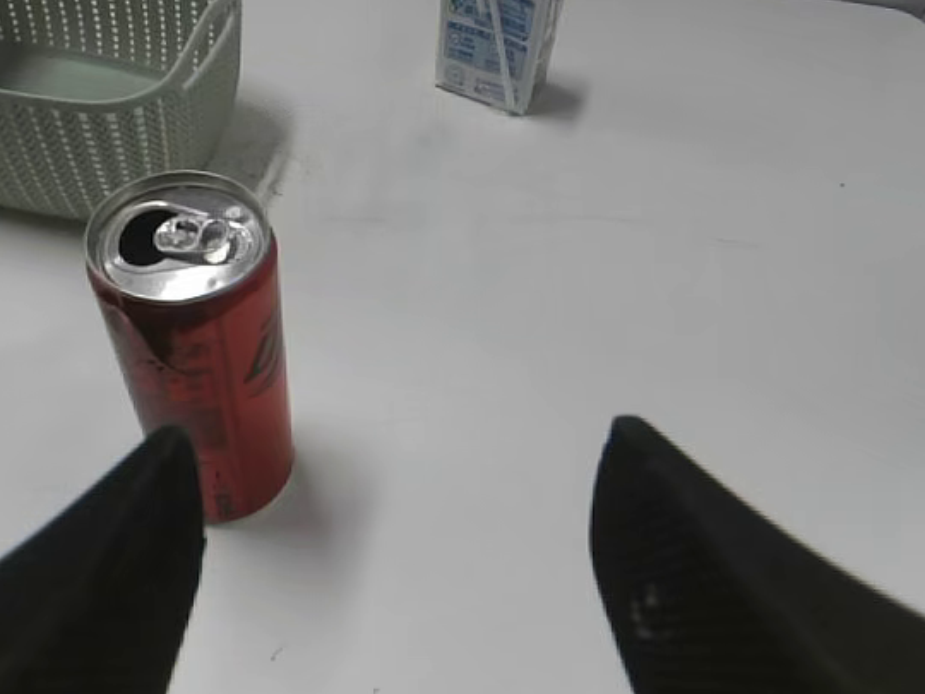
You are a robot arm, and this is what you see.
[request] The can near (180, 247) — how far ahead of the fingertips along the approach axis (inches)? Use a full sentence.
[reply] The can near (180, 247) lies ahead of the gripper tips, along the gripper axis, by 5.2 in.
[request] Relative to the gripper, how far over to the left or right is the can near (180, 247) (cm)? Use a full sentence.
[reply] The side offset from the fingertips to the can near (180, 247) works out to 6.2 cm left.
